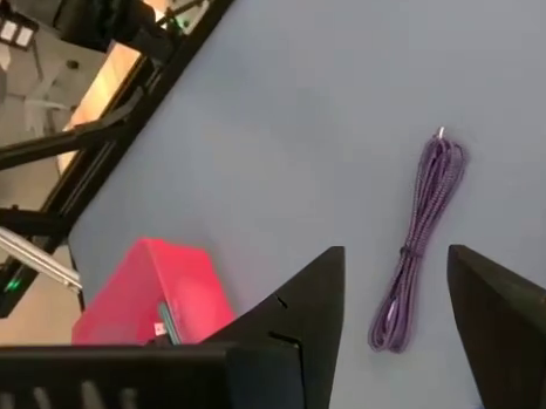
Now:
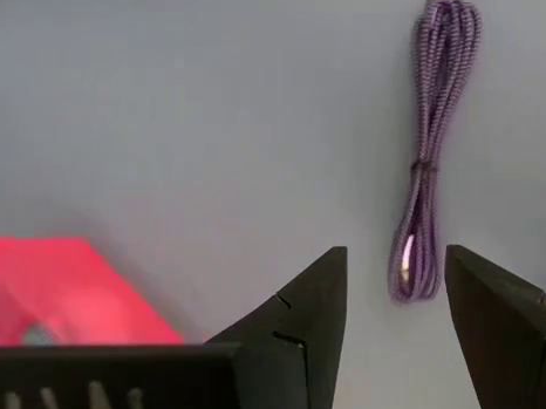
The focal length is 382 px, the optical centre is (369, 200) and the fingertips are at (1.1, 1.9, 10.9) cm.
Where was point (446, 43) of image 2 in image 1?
[438, 169]
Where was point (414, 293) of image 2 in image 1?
[386, 342]
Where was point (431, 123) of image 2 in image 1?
[420, 219]
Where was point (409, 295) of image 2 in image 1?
[383, 343]
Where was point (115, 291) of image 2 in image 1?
[213, 293]
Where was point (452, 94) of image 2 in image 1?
[438, 201]
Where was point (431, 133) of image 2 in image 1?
[419, 225]
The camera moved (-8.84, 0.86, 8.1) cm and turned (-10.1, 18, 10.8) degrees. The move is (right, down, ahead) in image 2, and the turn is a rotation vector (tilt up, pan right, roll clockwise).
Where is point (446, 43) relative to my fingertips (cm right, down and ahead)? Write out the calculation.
Same point in image 1: (438, 169)
Lens distortion: small
Without the rotation = (438, 169) rotated by (10.1, -18, -10.8) degrees = (304, 98)
Parallax in x = 304 − 446 = -142 px
Pixels from centre = 304 − 369 = -65 px
Depth = (focal length × move right − pixels from centre × move ahead) ÷ parallax = (382 × (-8.84) − (-65) × 8.1) ÷ (-142) = (-3376.88 − (-526.5)) ÷ (-142) = -2850.38 ÷ (-142) = 20.1 cm
Right of the camera = (x − centre x) × depth ÷ focal length = (446 − 369) × 20.1 ÷ 382 = 4.1 cm
Down from the camera = (y − centre y) × depth ÷ focal length = (43 − 200) × 20.1 ÷ 382 = -8.3 cm
From the fingertips = (right, down, depth) − fingertips = (4.1, -8.3, 20.1) − (1.1, 1.9, 10.9) = (3.0, -10.2, 9.2) cm
Would closing now pinch that exact spot? no
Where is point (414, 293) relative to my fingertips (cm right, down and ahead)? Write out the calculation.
Same point in image 1: (386, 342)
Lens distortion: small
Without the rotation = (386, 342) rotated by (10.1, -18, -10.8) degrees = (286, 278)
Parallax in x = 286 − 414 = -128 px
Pixels from centre = 286 − 369 = -83 px
Depth = (focal length × move right − pixels from centre × move ahead) ÷ parallax = (382 × (-8.84) − (-83) × 8.1) ÷ (-128) = (-3376.88 − (-672.3)) ÷ (-128) = -2704.58 ÷ (-128) = 21.1 cm
Right of the camera = (x − centre x) × depth ÷ focal length = (414 − 369) × 21.1 ÷ 382 = 2.5 cm
Down from the camera = (y − centre y) × depth ÷ focal length = (293 − 200) × 21.1 ÷ 382 = 5.1 cm
From the fingertips = (right, down, depth) − fingertips = (2.5, 5.1, 21.1) − (1.1, 1.9, 10.9) = (1.4, 3.2, 10.2) cm
Would closing now pinch that exact spot? no
